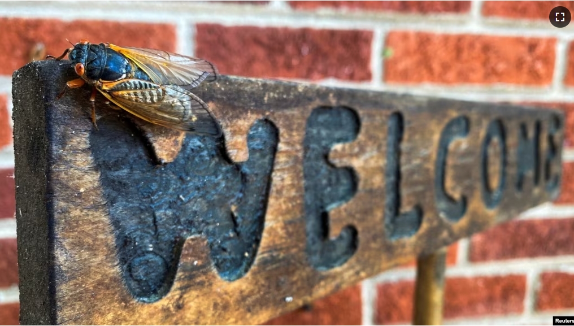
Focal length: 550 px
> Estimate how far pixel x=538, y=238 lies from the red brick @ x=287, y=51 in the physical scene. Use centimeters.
45.0 cm
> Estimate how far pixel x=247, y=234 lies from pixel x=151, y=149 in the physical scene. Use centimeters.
9.6 cm
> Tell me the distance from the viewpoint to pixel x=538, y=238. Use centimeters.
77.4 cm
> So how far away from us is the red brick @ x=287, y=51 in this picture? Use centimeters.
61.5 cm
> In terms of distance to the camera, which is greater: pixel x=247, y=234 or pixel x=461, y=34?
pixel x=461, y=34
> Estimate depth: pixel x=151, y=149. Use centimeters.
33.4 cm
